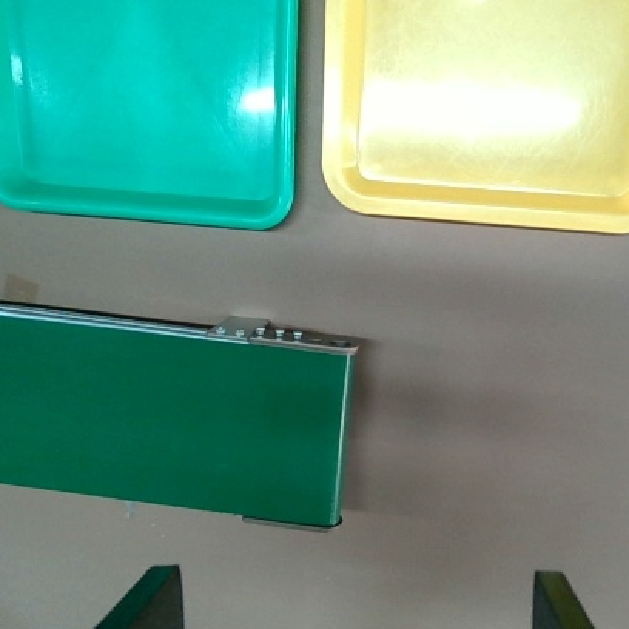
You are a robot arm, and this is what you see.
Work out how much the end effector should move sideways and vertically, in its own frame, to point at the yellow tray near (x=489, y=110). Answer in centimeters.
Move 8.0 cm right and 22.2 cm up.
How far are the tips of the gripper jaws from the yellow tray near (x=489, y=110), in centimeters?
39.6 cm away.
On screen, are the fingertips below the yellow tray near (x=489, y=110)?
Yes.
